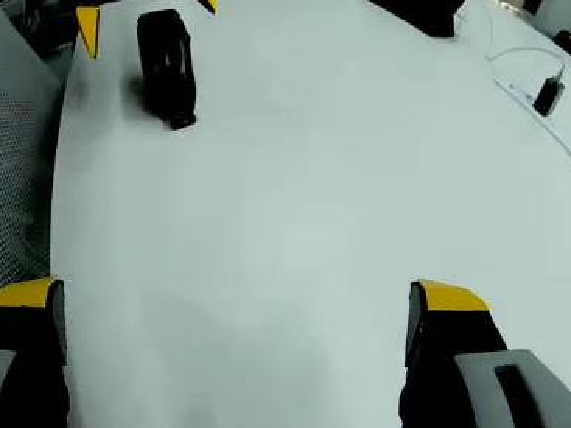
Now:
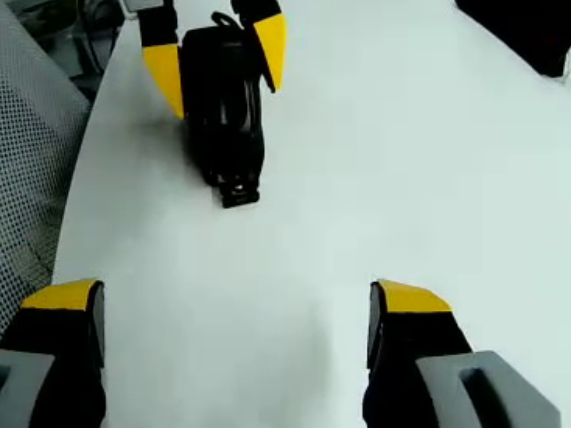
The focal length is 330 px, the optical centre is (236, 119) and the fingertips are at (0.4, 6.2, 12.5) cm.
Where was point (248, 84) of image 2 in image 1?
[182, 43]
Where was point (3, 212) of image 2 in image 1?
[0, 185]
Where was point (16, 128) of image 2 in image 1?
[6, 107]
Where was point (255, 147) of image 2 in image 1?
[191, 91]
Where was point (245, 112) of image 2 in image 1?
[181, 61]
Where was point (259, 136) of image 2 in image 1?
[191, 81]
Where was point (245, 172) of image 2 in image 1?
[187, 107]
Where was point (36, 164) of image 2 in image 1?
[25, 138]
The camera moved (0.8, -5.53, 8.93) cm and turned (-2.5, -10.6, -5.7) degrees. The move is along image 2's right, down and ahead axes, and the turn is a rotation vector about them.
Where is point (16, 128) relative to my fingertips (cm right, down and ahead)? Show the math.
In image 1: (6, 107)
Lens distortion: too large to triangulate
Depth by eye ≈ 21.2 cm
Right of the camera ≈ -16.8 cm
Down from the camera ≈ 0.6 cm
Offset = (right, down, depth) - fingertips = (-16.8, 0.6, 21.2) - (0.4, 6.2, 12.5) = (-17.2, -5.6, 8.7) cm
If I closed now, would that point be between the fingertips? no
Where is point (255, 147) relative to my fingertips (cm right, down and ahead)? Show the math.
In image 1: (191, 91)
Lens distortion: small
With the camera's turn undone = (191, 91) rotated by (2.5, 10.6, 5.7) degrees = (256, 75)
Shift in y = 75 - 147 = -72 px
Pixels from centre = 75 - 119 = -44 px
Depth = (focal length × move down - pixels from centre × move ahead) / shift = (330 × (-5.53) - (-44) × 8.93) / (-72) = (-1824.9 - (-392.92)) / (-72) = -1431.98 / (-72) = 19.9 cm
Right of the camera = (x - centre x) × depth / focal length = (255 - 236) × 19.9 / 330 = 1.1 cm
Down from the camera = (y - centre y) × depth / focal length = (147 - 119) × 19.9 / 330 = 1.7 cm
Offset = (right, down, depth) - fingertips = (1.1, 1.7, 19.9) - (0.4, 6.2, 12.5) = (0.7, -4.5, 7.4) cm
If I closed now, would that point be between the fingertips? no
